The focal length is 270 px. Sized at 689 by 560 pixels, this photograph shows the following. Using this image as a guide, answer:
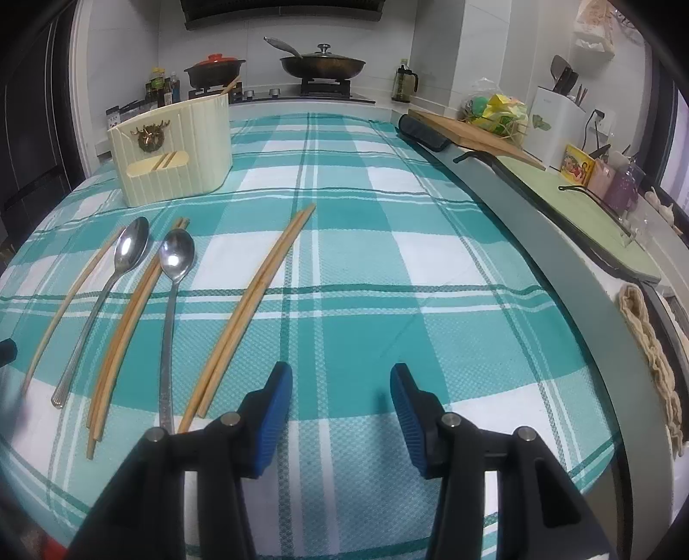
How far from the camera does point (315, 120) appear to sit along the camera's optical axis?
0.612m

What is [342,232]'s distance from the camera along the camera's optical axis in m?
0.248

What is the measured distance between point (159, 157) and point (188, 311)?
225 millimetres

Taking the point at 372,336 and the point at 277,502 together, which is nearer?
the point at 277,502

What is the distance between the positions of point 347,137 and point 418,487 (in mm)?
604

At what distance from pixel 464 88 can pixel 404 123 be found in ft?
1.331

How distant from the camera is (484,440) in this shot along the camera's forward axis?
0.069m

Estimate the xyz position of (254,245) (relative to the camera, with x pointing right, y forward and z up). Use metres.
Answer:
(-0.077, 0.226, 0.047)

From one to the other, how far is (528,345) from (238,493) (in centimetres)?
21.3

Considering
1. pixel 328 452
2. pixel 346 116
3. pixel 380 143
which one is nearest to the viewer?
pixel 328 452

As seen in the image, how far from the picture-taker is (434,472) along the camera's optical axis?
6.4 cm

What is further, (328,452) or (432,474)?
(328,452)

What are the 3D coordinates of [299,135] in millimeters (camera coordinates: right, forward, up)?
(-89, 495, 353)

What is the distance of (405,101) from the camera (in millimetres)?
936

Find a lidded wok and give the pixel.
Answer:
[322,64]

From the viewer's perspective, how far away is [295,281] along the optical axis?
20.0 cm

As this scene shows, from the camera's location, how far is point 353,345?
0.543 feet

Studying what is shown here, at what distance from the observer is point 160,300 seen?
0.571 feet
